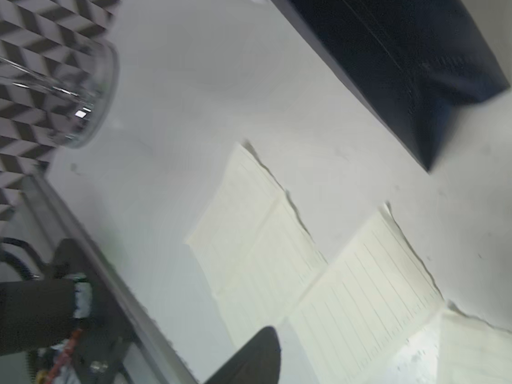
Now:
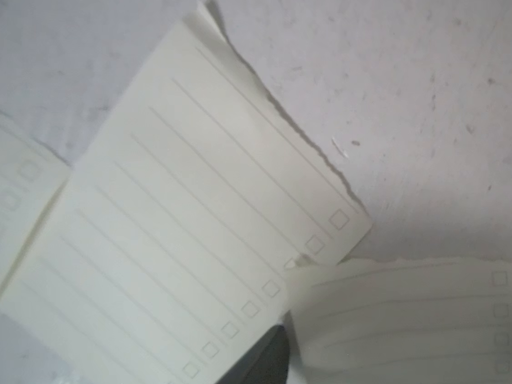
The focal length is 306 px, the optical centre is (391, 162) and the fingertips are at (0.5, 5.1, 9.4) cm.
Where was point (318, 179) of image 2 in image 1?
[421, 277]
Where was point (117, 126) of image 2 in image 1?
[350, 248]
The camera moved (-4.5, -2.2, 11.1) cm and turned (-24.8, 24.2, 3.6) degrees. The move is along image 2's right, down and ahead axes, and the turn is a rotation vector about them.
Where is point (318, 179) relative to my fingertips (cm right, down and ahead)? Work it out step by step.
Same point in image 1: (421, 277)
Lens distortion: small, but non-square pixels can throw off triangulation
Depth by eye ≈ 8.4 cm
Right of the camera = (x - centre x) × depth / focal length = (318 - 391) × 8.4 / 306 = -2.0 cm
Down from the camera = (y - centre y) × depth / focal length = (179 - 162) × 8.4 / 306 = 0.5 cm
From the fingertips = (right, down, depth) - fingertips = (-2.0, 0.5, 8.4) - (0.5, 5.1, 9.4) = (-2.5, -4.6, -1.0) cm
Would the fingertips close on that exact spot? no
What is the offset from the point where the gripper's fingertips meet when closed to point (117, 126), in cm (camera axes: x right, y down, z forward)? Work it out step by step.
Same point in image 1: (350, 248)
Lens distortion: small
Without the rotation = (350, 248) rotated by (24.8, -24.2, -3.6) degrees = (205, 121)
Shift in x = 205 - 117 = 88 px
Pixels from centre = 205 - 391 = -186 px
Depth = (focal length × move right - pixels from centre × move ahead) / shift = (306 × (-4.5) - (-186) × 11.1) / 88 = (-1377 - (-2064.6)) / 88 = 687.6 / 88 = 7.8 cm
Right of the camera = (x - centre x) × depth / focal length = (117 - 391) × 7.8 / 306 = -7.0 cm
Down from the camera = (y - centre y) × depth / focal length = (126 - 162) × 7.8 / 306 = -0.9 cm
From the fingertips = (right, down, depth) - fingertips = (-7.0, -0.9, 7.8) - (0.5, 5.1, 9.4) = (-7.5, -6.0, -1.6) cm
Would the fingertips close on that exact spot? no
